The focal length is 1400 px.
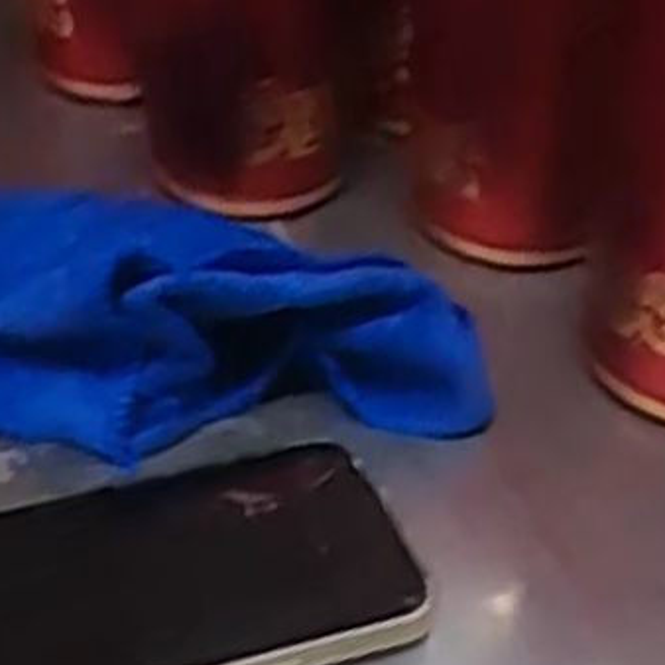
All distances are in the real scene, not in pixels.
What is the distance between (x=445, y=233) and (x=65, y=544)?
0.184 metres

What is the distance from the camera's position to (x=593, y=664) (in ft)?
1.221

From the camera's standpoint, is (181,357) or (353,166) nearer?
(181,357)

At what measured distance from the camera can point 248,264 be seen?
0.414 metres

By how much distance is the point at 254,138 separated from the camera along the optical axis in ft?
1.614

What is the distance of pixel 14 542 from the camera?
0.371 meters

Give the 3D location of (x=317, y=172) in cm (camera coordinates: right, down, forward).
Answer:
(-0.6, -5.9, 51.8)

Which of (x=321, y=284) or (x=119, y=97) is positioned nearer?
(x=321, y=284)

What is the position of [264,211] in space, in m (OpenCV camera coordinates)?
(-0.025, -0.044, 0.519)

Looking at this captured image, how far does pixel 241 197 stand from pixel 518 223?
0.102 metres

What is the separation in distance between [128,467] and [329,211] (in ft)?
0.523

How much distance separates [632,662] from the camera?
37.3 cm

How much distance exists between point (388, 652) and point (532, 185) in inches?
7.41

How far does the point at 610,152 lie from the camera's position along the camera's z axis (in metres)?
0.445

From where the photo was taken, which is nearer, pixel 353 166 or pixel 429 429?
pixel 429 429

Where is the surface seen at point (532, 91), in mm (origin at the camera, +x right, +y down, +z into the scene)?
(66, -80, 473)

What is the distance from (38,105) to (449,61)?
18.1 cm

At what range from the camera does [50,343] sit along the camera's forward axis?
408 mm

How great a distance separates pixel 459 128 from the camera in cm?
46.7

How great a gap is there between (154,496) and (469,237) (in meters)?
0.161

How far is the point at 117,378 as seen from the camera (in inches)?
15.96
